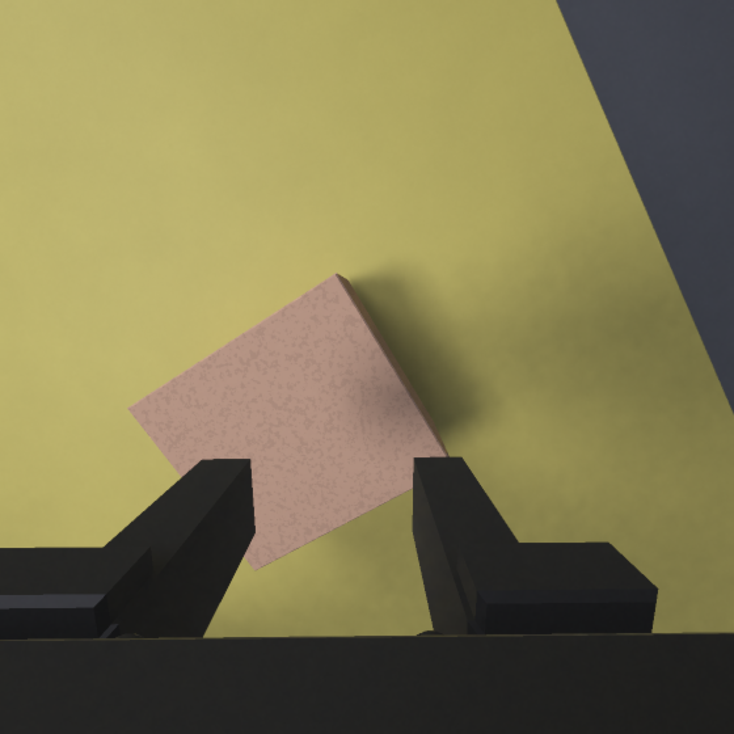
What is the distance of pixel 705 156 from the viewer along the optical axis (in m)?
0.98

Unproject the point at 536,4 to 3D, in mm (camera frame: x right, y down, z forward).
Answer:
(93, -199, 179)

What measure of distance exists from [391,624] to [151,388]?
0.870 ft

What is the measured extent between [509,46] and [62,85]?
0.26 m

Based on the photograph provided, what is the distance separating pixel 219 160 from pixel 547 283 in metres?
0.22

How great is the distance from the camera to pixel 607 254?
205mm

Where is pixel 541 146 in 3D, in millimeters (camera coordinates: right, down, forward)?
(104, -131, 193)

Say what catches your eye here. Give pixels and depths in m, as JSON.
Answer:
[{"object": "box", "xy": [299, 418], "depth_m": 0.165}]

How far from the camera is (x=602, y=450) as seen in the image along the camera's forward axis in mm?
232

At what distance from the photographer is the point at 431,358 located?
222mm

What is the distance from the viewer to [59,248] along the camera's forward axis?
214mm

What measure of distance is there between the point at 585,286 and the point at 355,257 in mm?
148

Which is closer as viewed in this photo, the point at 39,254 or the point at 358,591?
the point at 39,254

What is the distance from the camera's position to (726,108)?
0.95m

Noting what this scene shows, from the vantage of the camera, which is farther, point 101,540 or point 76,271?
point 101,540

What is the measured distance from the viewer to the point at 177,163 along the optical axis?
201mm

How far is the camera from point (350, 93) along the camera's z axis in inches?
7.51

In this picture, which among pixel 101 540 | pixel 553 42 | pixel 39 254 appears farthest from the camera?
pixel 101 540
